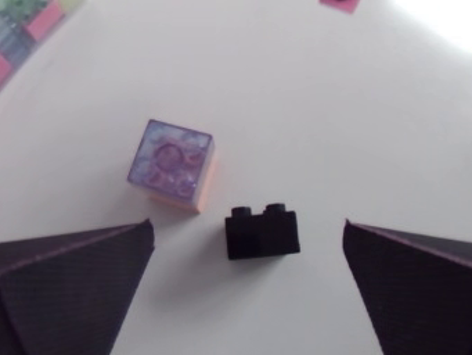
Set the gripper width for the small black brick: how wide is it? Round it.
-> 2 cm.
How long is the small black brick in actual size?
[A] 1 cm
[B] 2 cm
[C] 3 cm
-> [C]
